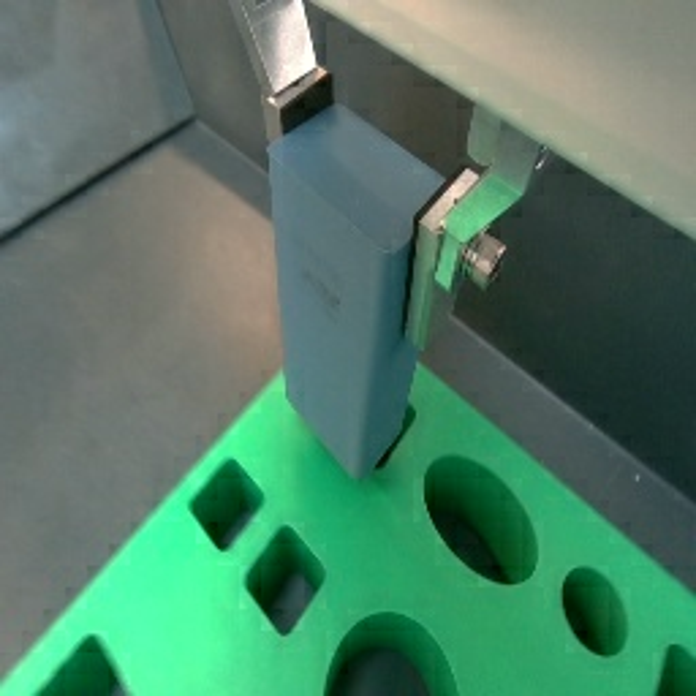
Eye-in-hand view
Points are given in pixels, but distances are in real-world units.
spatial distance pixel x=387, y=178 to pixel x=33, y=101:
41cm
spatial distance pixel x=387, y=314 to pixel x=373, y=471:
10cm
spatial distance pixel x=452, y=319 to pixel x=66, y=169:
36cm
